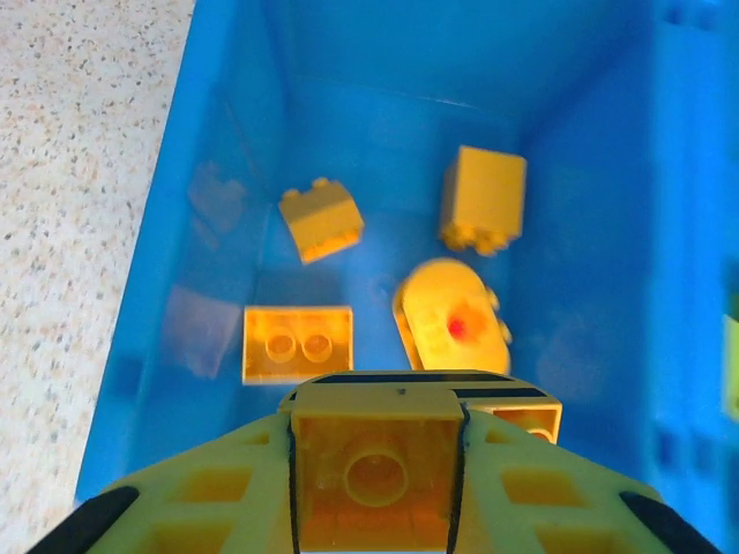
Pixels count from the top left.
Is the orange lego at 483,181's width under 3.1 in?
Yes.
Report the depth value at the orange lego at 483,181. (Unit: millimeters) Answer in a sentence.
The camera is separated from the orange lego at 483,181 by 211 mm.
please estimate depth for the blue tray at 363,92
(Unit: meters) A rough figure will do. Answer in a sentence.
The estimated depth of the blue tray at 363,92 from the camera is 0.24 m.
